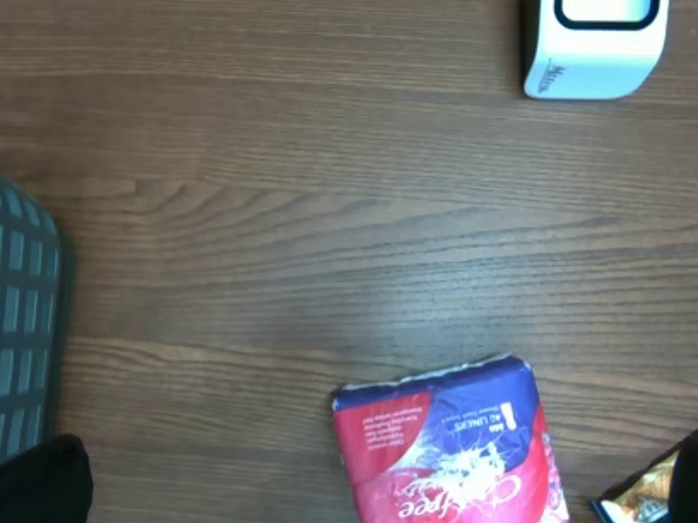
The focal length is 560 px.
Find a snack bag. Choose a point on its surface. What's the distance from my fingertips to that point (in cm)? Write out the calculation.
Where the fingertips would meet: at (366, 467), depth ≈ 9.5 cm
Snack bag: at (443, 434), depth ≈ 35.1 cm
Ahead = object depth − fingertip depth = 35.1 − 9.5 = 25.6 cm
Right of the fingertips ≈ 4.7 cm
Down from the fingertips ≈ 7.0 cm
Straight-line distance = √(ahead² + right² + down²) = √(25.6² + 4.7² + 7.0²) = 27.0 cm
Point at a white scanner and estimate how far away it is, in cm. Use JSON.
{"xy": [596, 4], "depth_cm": 38.1}
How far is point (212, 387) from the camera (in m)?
0.412
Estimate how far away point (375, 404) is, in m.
0.359
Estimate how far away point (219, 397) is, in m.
0.411
